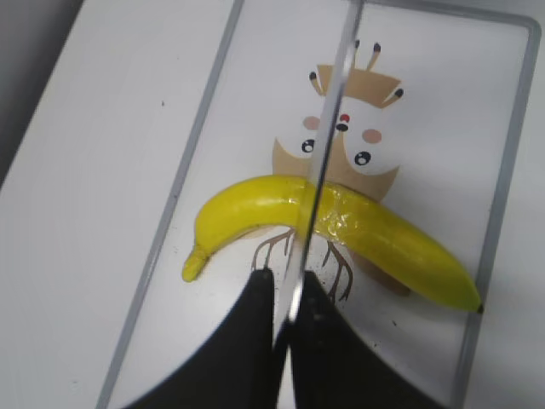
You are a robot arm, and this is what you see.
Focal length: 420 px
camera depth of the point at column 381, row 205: 26.5 centimetres
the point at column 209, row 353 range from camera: 7.8 centimetres
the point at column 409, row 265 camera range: 25.1 centimetres
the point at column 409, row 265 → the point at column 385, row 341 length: 5.8 centimetres
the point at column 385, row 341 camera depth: 27.3 centimetres
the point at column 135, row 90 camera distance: 34.2 centimetres
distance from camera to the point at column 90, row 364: 30.9 centimetres
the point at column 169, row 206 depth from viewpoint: 31.6 centimetres
